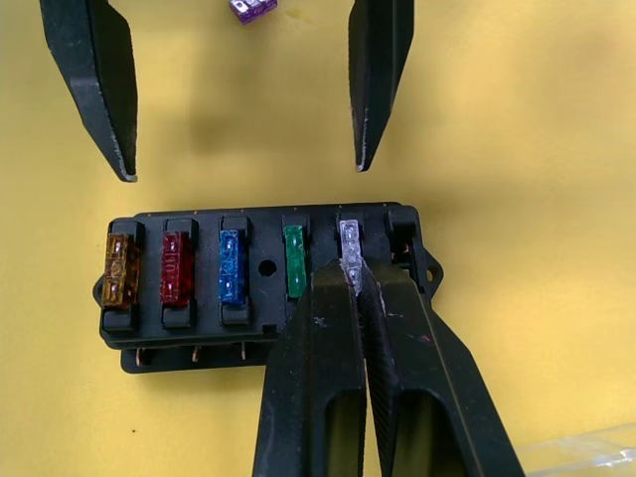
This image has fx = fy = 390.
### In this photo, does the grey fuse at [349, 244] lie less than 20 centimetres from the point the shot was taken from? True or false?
true

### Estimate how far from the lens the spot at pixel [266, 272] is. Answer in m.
The spot at pixel [266, 272] is at a depth of 0.108 metres.

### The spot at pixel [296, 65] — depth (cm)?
Relative to the camera, the spot at pixel [296, 65] sits at a depth of 15.6 centimetres.

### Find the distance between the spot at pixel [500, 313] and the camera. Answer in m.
From where the picture was taken, the spot at pixel [500, 313] is about 0.130 metres away.

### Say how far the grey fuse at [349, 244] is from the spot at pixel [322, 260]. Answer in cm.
The direct distance between the grey fuse at [349, 244] and the spot at pixel [322, 260] works out to 0.9 centimetres.

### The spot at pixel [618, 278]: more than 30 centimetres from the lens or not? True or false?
false

